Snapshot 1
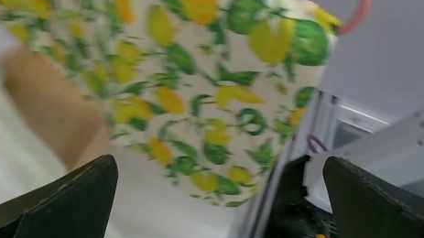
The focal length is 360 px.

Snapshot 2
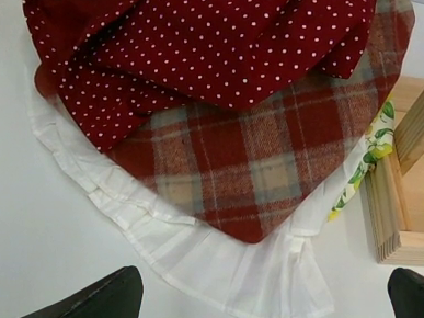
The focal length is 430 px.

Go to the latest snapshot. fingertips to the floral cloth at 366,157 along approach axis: 28.2 cm
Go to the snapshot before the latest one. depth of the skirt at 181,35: 19.5 cm
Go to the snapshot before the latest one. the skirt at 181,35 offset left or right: Left by 2.4 cm
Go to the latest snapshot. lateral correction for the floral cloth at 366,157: Right by 10.2 cm
